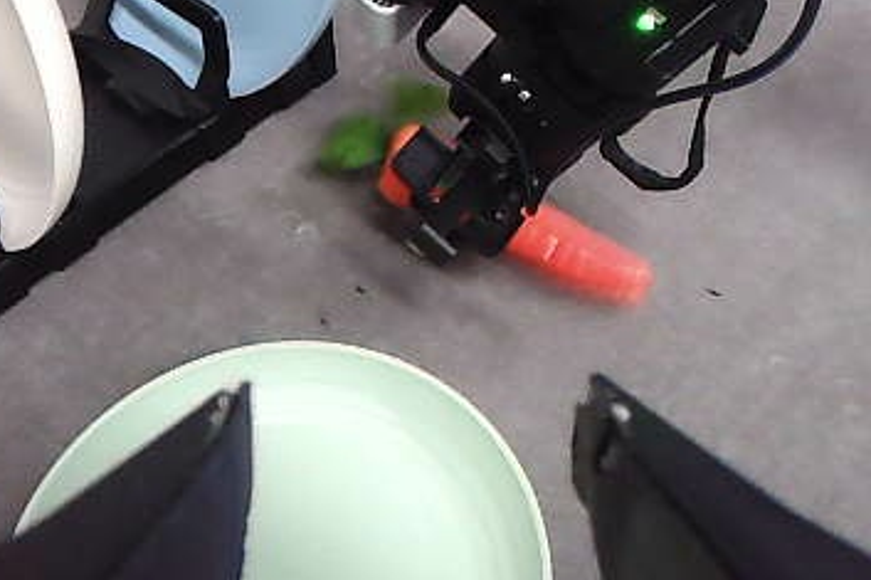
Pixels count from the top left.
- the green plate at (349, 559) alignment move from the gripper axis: Left: 3 centimetres and down: 21 centimetres.
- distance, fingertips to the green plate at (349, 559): 32 centimetres.
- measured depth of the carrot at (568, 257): 52 centimetres.
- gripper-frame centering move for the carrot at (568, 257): Right: 7 centimetres and down: 14 centimetres.
